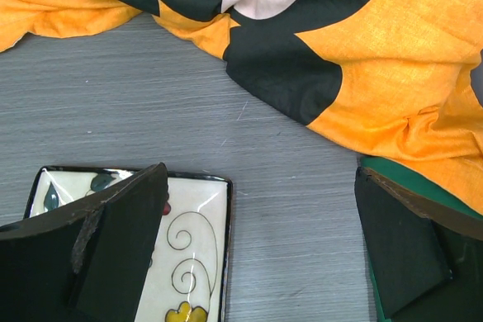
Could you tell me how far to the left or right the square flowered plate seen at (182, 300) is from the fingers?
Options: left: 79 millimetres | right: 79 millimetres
left: 79 millimetres

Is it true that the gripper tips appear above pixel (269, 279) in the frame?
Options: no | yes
yes

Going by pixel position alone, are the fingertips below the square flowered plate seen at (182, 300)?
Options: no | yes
no

